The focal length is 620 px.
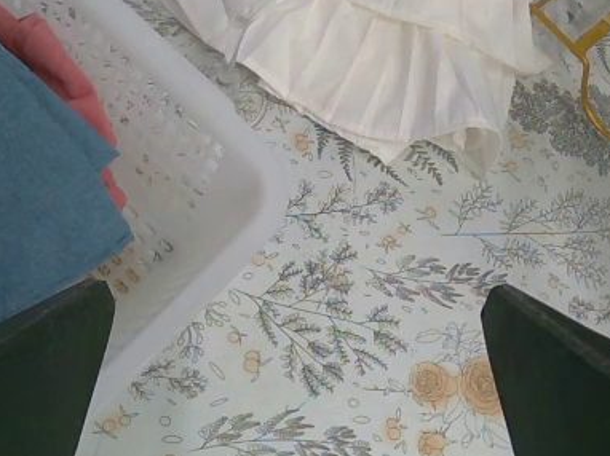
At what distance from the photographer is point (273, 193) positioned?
314 mm

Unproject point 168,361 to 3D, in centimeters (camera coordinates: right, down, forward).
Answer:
(-8.2, 8.0, 37.5)

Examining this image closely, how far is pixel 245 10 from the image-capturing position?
345mm

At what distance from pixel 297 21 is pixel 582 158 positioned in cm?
26.1

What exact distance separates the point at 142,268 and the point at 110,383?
133 mm

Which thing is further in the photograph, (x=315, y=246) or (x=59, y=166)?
(x=315, y=246)

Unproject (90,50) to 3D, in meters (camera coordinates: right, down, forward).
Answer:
(-0.120, -0.099, 0.343)

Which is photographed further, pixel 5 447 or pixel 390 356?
pixel 390 356

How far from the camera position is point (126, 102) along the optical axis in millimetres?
350

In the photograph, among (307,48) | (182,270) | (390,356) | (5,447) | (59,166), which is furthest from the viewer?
(307,48)

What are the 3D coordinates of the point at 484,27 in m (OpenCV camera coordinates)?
(0.139, -0.156, 0.478)

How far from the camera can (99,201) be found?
0.32 m

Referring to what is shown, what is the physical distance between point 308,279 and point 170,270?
9.4 cm

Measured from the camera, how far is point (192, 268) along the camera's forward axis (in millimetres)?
321

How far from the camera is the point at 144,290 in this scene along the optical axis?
1.220ft

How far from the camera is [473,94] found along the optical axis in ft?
1.42

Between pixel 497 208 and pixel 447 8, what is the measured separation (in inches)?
6.13

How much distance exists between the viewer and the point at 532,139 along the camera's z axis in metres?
0.51

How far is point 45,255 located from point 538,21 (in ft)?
1.54

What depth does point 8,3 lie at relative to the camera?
359 mm

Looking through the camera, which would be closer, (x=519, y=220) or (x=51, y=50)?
(x=51, y=50)

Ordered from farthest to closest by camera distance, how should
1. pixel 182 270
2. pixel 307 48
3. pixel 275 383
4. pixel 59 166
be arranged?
pixel 307 48 → pixel 275 383 → pixel 182 270 → pixel 59 166
